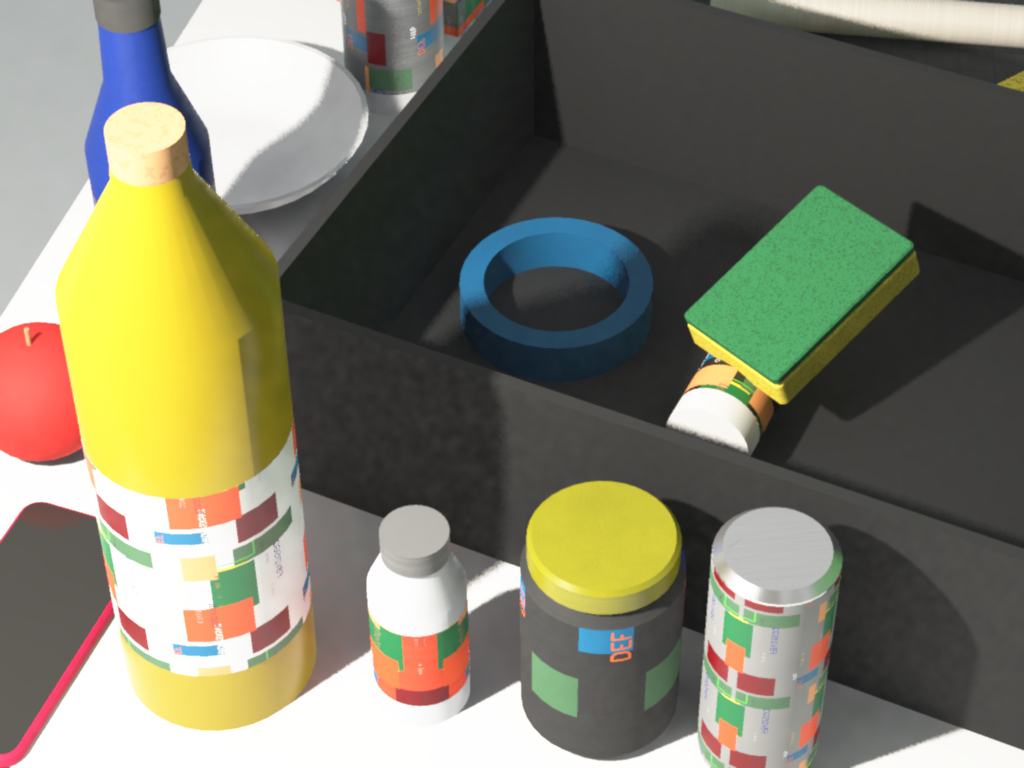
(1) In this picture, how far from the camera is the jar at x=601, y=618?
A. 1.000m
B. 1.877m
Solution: A
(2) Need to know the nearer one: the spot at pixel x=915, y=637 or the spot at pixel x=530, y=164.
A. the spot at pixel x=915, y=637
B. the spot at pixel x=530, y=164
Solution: A
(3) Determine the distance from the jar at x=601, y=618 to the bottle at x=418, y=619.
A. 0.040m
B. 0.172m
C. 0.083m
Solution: C
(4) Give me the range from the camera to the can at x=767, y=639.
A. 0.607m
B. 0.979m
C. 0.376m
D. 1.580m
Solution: B
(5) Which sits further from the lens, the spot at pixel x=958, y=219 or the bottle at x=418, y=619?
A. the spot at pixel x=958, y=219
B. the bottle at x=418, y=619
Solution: A
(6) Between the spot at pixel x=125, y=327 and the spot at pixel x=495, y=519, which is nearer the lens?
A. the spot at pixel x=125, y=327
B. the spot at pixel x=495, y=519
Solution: A
